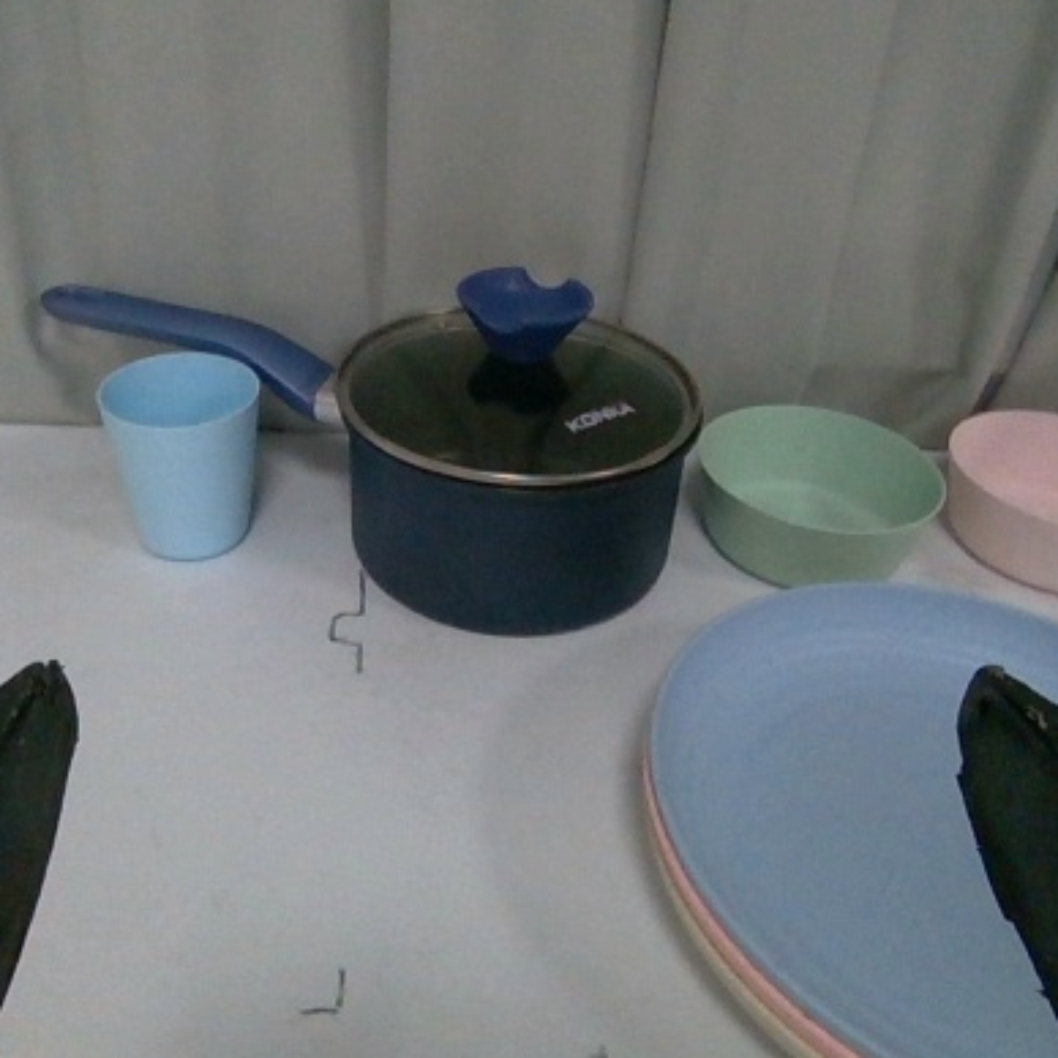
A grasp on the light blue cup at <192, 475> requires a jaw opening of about 0.064 m.
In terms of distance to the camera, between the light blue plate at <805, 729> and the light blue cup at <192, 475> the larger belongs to the light blue cup.
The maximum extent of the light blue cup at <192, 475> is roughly 0.103 m.
